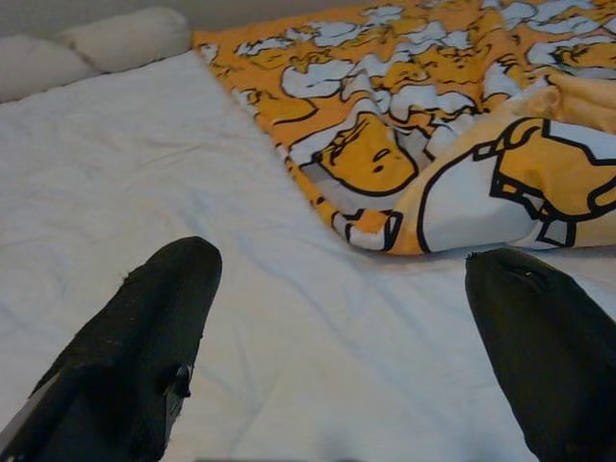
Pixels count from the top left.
Estimate, in the real 3D scene, the distance from pixel (x=130, y=256) to pixel (x=266, y=330).
[A] 17.7 cm
[B] 8.7 cm
Answer: A
Estimate, in the real 3D scene, the distance from pixel (x=557, y=47) to pixel (x=59, y=278).
[A] 80.2 cm
[B] 47.1 cm
[C] 27.7 cm
Answer: A
Estimate, in the real 3D scene, the distance from pixel (x=268, y=184) to pixel (x=401, y=305).
[A] 13.7 cm
[B] 22.4 cm
Answer: B
Pixel (x=401, y=305) is how far from the camera?
[A] 29.6 cm
[B] 15.2 cm
[C] 57.6 cm
Answer: A
Find the depth of pixel (x=557, y=47).
[A] 65.5 cm
[B] 110.1 cm
Answer: A
does the camera sit more than 80 cm from pixel (x=59, y=278)
[A] Yes
[B] No
Answer: B
